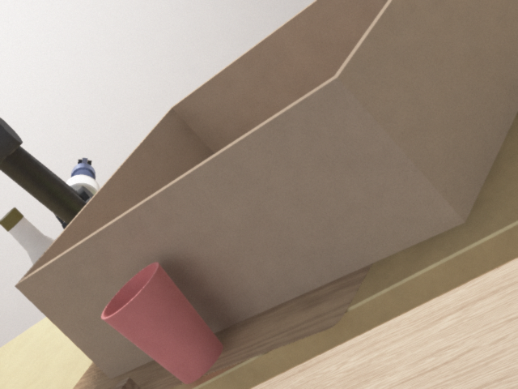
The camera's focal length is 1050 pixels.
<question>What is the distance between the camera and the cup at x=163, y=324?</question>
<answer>3.5 feet</answer>
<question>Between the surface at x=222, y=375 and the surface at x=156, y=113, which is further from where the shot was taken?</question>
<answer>The surface at x=156, y=113</answer>
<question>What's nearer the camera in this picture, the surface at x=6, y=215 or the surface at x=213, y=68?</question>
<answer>The surface at x=6, y=215</answer>
